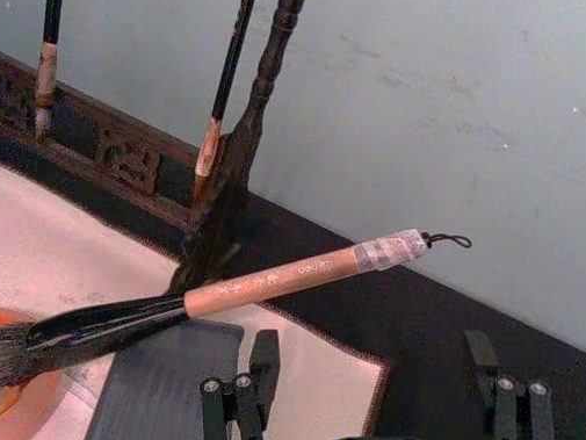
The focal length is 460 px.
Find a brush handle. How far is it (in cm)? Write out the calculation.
Pixel: (403, 246)
Endpoints: (186, 307), (424, 241)
Apparent size = √((424 - 186)² + (307 - 241)²) = 247 px
Actual size ≈ 11.5 cm
Depth = focal length × actual size / apparent size = 460 × 11.5 / 247 = 21.4 cm
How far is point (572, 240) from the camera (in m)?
0.43
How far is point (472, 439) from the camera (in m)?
0.31
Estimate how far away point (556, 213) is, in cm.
42.4
